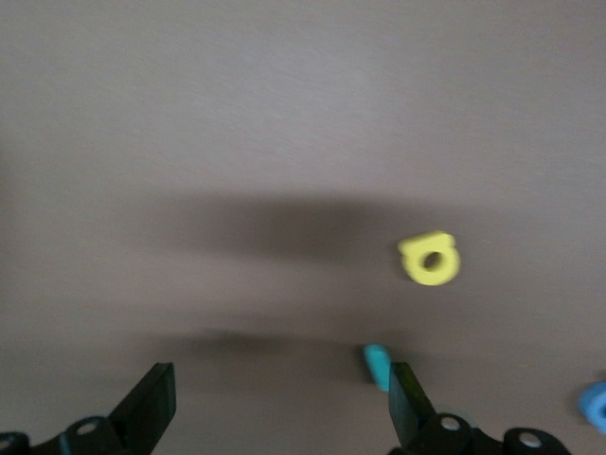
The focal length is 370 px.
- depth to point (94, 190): 18.3 cm
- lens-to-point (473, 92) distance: 17.6 cm
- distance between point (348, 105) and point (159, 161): 9.7 cm
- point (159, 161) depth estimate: 18.1 cm
